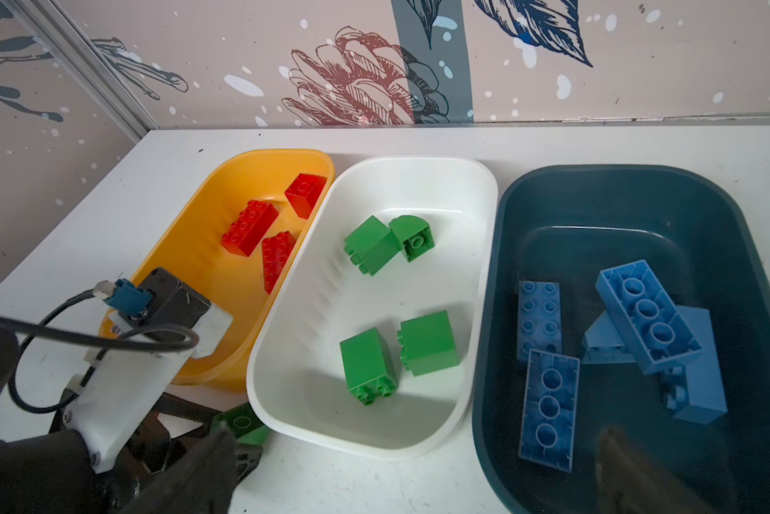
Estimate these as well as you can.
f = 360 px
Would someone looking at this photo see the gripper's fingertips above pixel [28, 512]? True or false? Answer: true
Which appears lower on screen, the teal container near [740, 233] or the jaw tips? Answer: the jaw tips
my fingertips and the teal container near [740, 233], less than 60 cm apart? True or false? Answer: true
